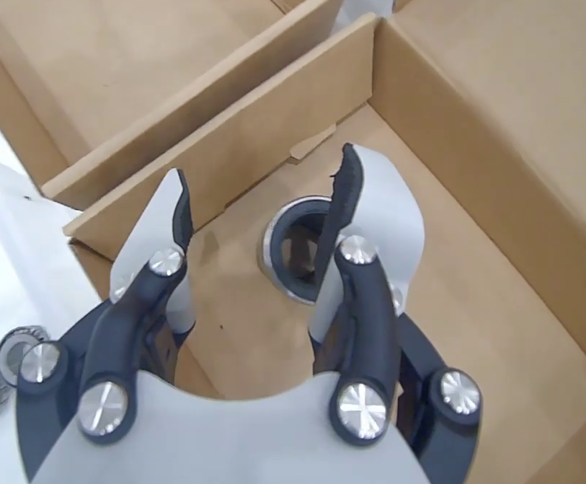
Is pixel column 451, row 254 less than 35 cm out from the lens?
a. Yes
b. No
a.

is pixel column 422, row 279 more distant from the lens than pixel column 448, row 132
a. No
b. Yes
b.

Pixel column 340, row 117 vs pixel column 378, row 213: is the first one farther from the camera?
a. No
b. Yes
b.

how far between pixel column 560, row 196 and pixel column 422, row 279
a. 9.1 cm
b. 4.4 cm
a.

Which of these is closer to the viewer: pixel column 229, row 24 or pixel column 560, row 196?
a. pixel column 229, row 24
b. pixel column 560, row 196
b.

